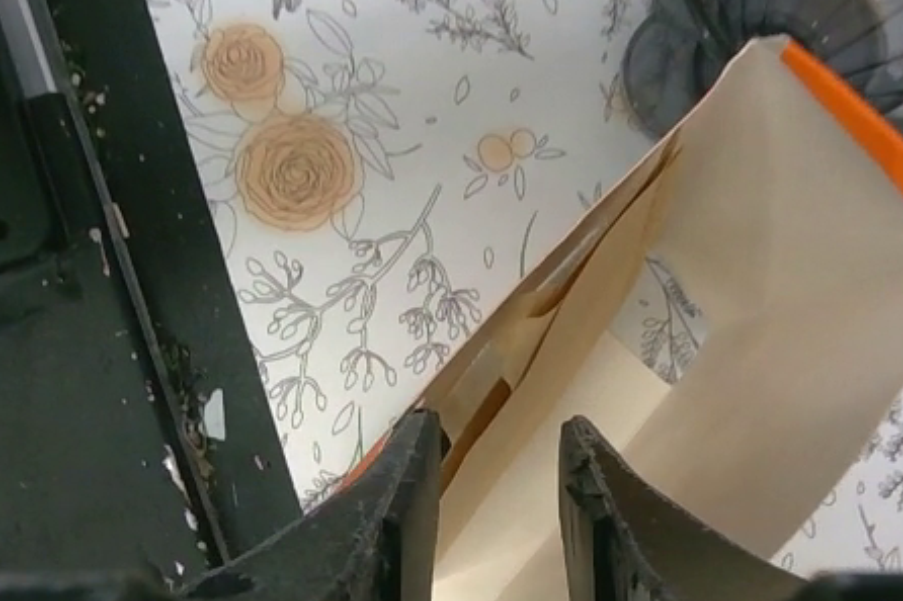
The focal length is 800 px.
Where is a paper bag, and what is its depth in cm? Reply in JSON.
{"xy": [802, 223], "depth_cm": 14.7}
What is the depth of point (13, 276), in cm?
24.2
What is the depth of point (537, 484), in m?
0.247
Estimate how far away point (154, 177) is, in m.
0.262
